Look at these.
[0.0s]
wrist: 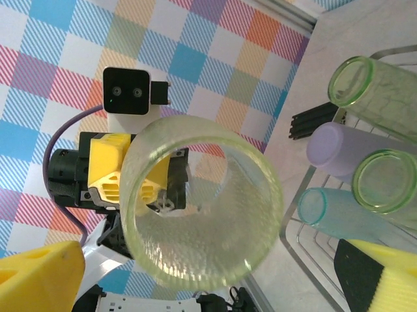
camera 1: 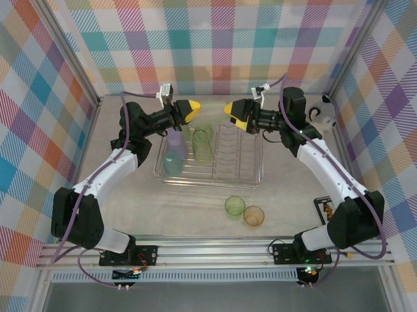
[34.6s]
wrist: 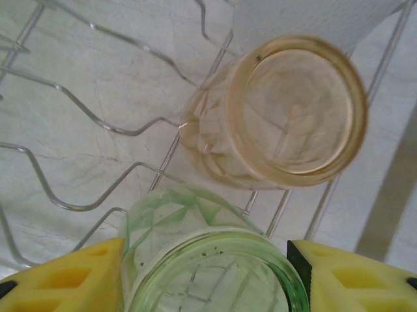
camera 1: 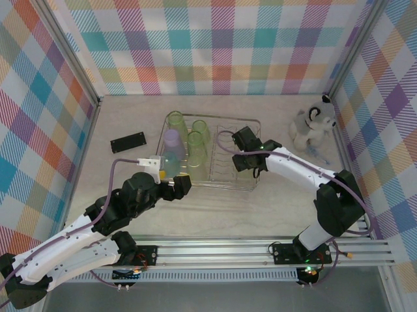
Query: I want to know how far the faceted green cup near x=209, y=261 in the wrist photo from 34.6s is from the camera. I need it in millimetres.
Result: From the lens, the faceted green cup near x=209, y=261 in the wrist photo from 34.6s is about 76mm away.
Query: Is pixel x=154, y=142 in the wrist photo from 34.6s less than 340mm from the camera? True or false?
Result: true
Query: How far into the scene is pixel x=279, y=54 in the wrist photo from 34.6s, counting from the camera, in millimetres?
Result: Judging by eye, pixel x=279, y=54 in the wrist photo from 34.6s is 88mm from the camera.
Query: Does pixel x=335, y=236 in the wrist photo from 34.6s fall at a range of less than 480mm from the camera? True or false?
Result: true
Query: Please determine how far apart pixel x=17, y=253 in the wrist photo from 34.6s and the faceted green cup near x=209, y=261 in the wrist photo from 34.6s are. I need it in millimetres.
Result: A straight line from pixel x=17, y=253 in the wrist photo from 34.6s to the faceted green cup near x=209, y=261 in the wrist photo from 34.6s would be 161mm long.
